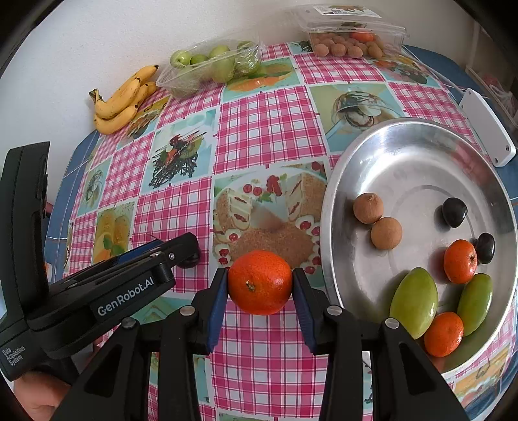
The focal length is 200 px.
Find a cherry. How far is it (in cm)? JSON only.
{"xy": [191, 261], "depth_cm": 17.3}
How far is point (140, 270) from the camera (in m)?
0.081
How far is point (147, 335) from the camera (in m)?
0.065
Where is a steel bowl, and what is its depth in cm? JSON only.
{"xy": [405, 142], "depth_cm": 14.5}
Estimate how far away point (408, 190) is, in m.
0.148
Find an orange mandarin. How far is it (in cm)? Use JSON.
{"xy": [261, 282], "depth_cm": 10.4}
